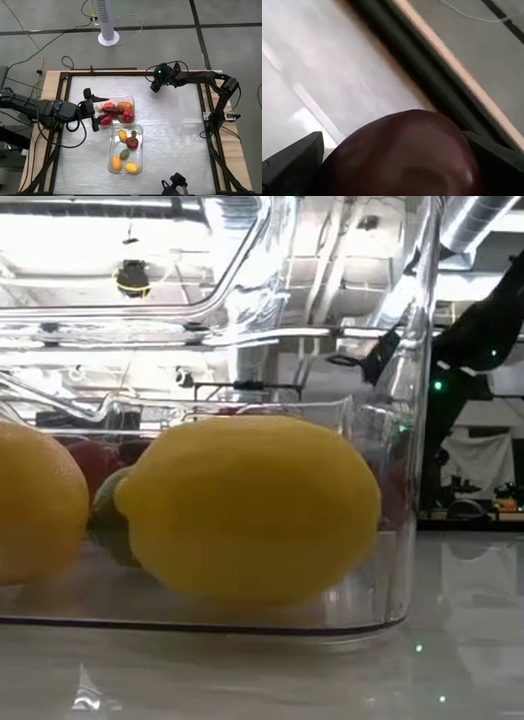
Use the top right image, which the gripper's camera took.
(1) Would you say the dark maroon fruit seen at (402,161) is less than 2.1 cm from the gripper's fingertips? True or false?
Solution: false
